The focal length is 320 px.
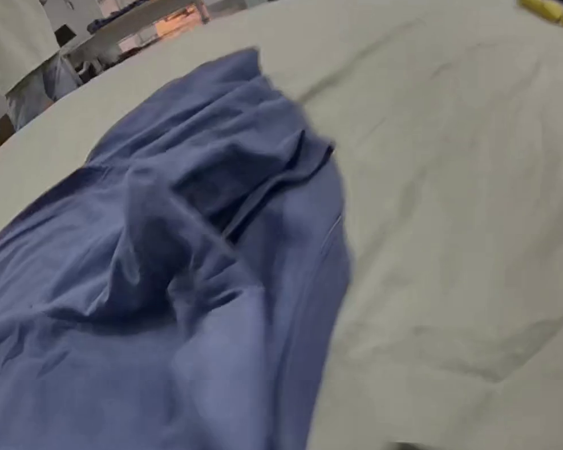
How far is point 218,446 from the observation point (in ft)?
0.24

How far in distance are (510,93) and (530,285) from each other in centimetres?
19.6

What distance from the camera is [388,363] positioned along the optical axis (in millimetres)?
119

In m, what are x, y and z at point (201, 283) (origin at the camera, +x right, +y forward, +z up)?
(-0.030, 0.118, -0.021)

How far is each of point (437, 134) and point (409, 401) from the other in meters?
0.17

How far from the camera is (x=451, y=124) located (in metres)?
0.21

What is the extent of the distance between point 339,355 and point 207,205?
0.09m

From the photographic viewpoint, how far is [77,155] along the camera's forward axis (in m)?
0.41

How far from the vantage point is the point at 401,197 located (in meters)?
0.17

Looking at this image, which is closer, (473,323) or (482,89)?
(473,323)

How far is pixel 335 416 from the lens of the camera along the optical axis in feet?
0.37

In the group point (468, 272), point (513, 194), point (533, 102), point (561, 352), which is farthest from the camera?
point (533, 102)

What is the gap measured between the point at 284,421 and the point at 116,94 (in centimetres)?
66.9

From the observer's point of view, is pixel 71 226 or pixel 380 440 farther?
pixel 71 226

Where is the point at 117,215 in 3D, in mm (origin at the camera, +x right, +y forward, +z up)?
(-104, 194, 11)

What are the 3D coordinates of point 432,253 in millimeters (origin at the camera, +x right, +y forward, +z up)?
(73, 146, -12)

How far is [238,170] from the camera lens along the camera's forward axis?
0.15 metres

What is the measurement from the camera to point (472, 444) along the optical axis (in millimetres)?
87

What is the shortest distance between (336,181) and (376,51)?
22.6 centimetres

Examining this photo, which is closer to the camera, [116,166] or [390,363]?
[390,363]

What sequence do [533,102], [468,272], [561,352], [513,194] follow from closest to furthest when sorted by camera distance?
[561,352] < [468,272] < [513,194] < [533,102]

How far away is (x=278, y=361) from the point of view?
96 millimetres

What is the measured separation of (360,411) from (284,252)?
0.235ft
